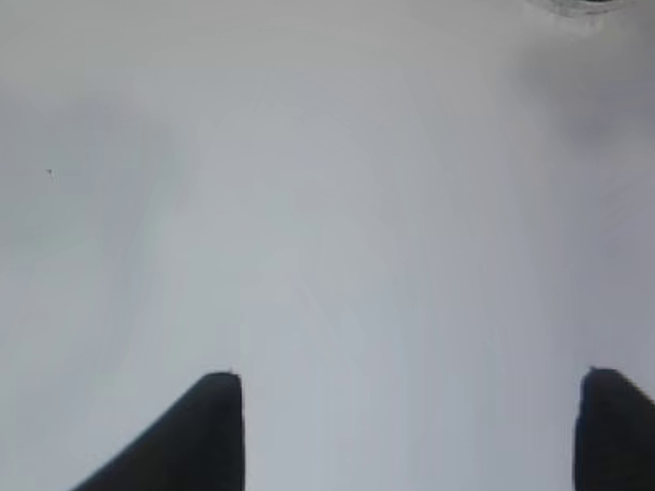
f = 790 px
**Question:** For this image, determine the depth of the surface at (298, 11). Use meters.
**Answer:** The camera sees the surface at (298, 11) at a depth of 0.370 metres.

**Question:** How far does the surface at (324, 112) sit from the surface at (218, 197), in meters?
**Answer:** Going straight from the surface at (218, 197) to the surface at (324, 112) covers 0.063 metres.

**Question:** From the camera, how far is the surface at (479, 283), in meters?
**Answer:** The distance from the camera to the surface at (479, 283) is 0.355 metres.

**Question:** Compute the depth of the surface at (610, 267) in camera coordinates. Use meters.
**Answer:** Seen from the camera, the surface at (610, 267) lies at a depth of 0.349 metres.

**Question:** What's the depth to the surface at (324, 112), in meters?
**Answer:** Measured from the camera, the surface at (324, 112) is 0.367 metres away.

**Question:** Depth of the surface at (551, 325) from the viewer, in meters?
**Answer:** The camera is separated from the surface at (551, 325) by 0.350 metres.

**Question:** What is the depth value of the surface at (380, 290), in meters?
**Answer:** The distance between the lens and the surface at (380, 290) is 0.360 metres.

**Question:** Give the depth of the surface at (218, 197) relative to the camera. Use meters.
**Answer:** In this image, the depth of the surface at (218, 197) is roughly 0.370 metres.

